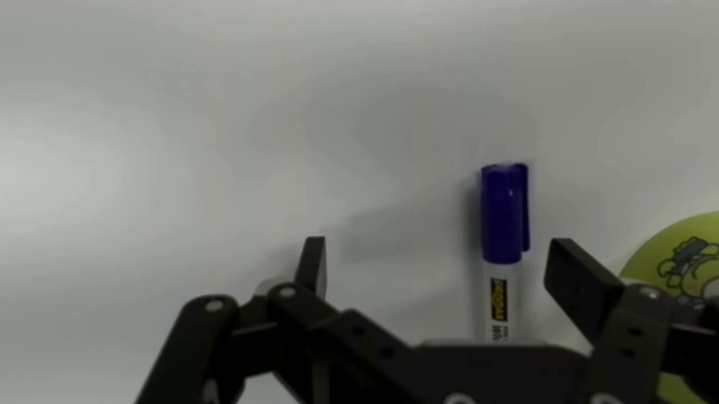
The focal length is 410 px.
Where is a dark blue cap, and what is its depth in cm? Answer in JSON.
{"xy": [503, 178], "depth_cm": 15.4}
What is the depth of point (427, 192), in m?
0.17
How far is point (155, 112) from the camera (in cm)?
15.6
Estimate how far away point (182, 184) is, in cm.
16.4
